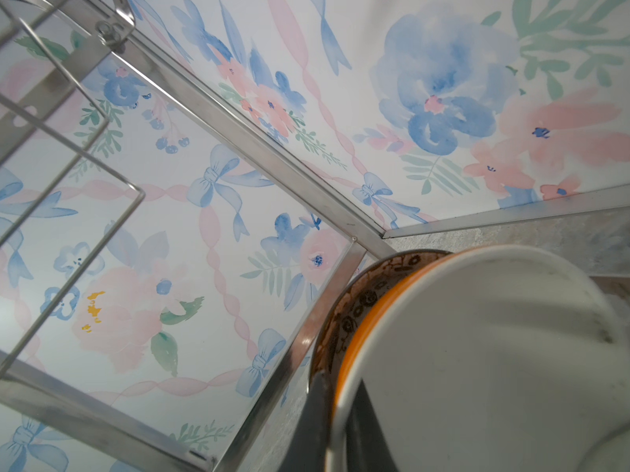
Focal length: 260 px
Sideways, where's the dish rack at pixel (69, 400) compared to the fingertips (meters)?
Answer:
Left by 0.133 meters
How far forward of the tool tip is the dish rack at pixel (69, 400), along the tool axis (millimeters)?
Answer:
Approximately 22 millimeters
